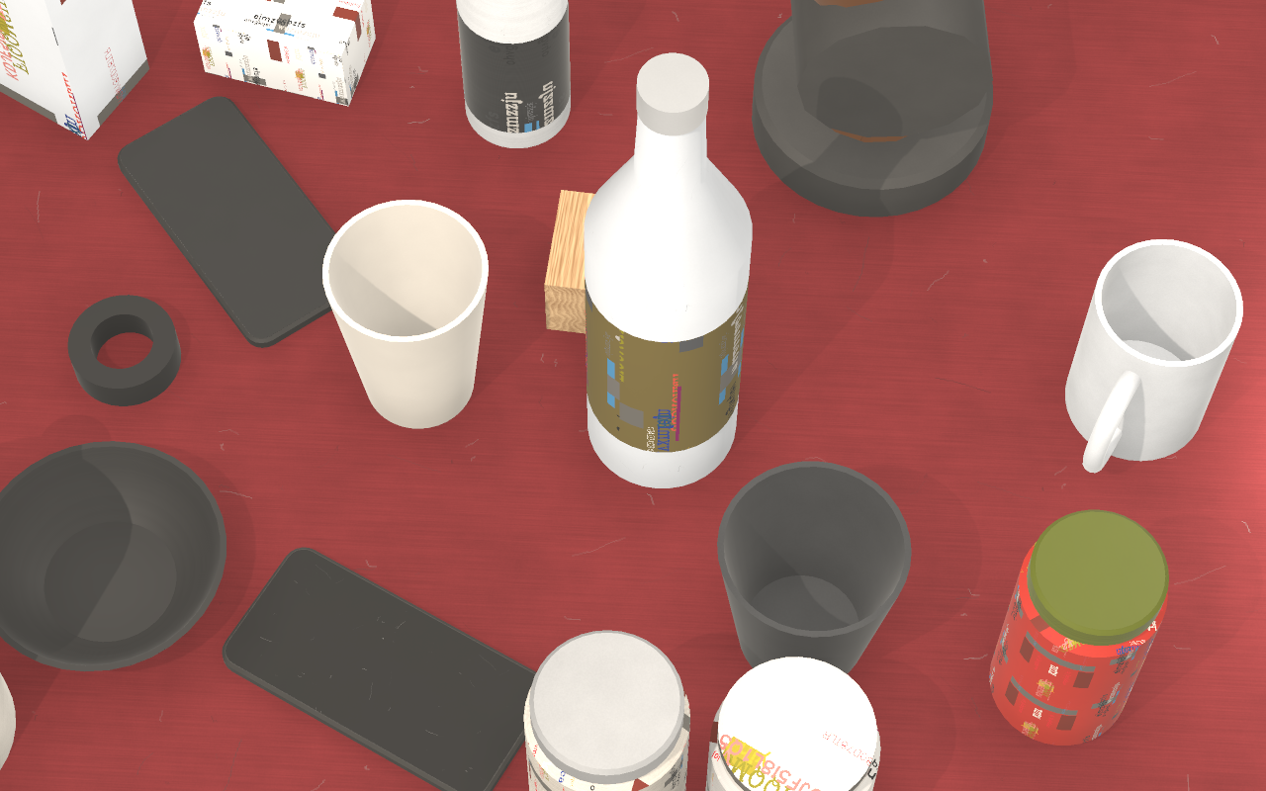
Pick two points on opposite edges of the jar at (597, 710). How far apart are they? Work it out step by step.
True size ≈ 7.0 cm
Edges: (524, 710), (688, 710)
Size in the image = 688 − 524 = 164 px
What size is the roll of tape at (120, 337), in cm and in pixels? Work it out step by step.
True size ≈ 5.9 cm
Edges: (107, 298), (142, 403)
Size in the image = √((142 − 107)² + (403 − 298)²) = 111 px
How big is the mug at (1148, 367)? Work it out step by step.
True size ≈ 11.8 cm
Edges: (1121, 458), (1187, 243)
Size in the image = √((1187 − 1121)² + (458 − 243)²) = 225 px
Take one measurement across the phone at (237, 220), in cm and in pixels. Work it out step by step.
True size ≈ 7.1 cm
Edges: (187, 258), (293, 179)
Size in the image = √((293 − 187)² + (258 − 179)²) = 132 px
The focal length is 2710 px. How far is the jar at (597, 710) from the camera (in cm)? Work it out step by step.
Depth = focal length × true size / size in the image = 2710 × 7.0 / 164 = 115.7 cm
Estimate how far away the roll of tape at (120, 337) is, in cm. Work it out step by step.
Depth = focal length × true size / size in the image = 2710 × 5.9 / 111 = 144.0 cm
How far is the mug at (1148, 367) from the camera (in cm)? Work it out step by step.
Depth = focal length × true size / size in the image = 2710 × 11.8 / 225 = 142.1 cm
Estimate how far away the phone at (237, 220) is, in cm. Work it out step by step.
Depth = focal length × true size / size in the image = 2710 × 7.1 / 132 = 145.8 cm
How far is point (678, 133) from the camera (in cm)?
112.6
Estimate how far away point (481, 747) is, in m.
1.291
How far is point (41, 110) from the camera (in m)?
1.465
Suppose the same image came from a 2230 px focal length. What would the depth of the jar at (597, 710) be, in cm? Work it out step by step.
Depth = focal length × true size / size in the image = 2230 × 7.0 / 164 = 95.2 cm
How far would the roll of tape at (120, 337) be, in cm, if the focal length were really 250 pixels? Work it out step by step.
Depth = focal length × true size / size in the image = 250 × 5.9 / 111 = 13.3 cm
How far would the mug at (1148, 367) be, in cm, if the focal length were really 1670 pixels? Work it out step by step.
Depth = focal length × true size / size in the image = 1670 × 11.8 / 225 = 87.6 cm
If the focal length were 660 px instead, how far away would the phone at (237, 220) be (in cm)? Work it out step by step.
Depth = focal length × true size / size in the image = 660 × 7.1 / 132 = 35.5 cm
